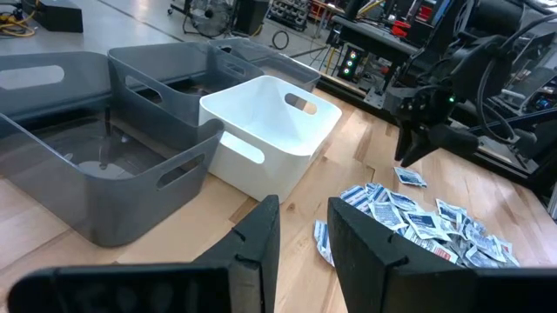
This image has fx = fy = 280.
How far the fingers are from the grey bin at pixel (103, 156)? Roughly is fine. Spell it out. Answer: thirty-two centimetres
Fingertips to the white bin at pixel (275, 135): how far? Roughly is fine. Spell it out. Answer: thirty-seven centimetres
